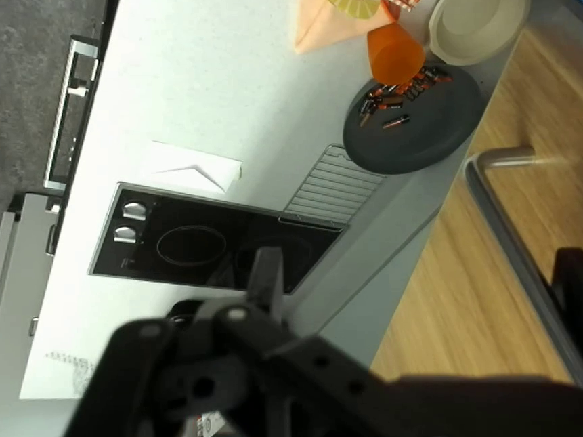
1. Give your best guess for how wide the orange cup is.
3.2 in
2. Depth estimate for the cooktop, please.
47.4 in
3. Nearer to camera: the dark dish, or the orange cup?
The orange cup
